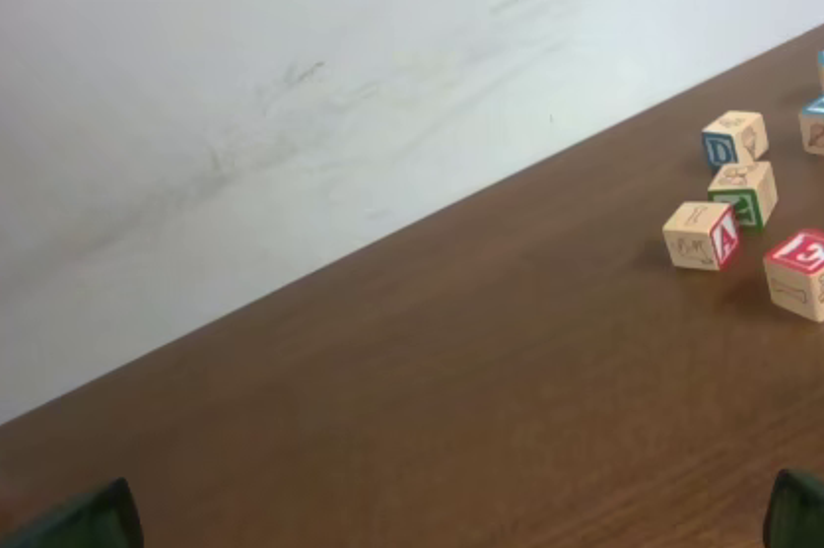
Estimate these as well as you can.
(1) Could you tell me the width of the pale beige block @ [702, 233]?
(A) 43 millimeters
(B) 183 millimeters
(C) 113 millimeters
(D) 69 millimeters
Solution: A
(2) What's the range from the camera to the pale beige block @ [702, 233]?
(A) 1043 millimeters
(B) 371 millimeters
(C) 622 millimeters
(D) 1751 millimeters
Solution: B
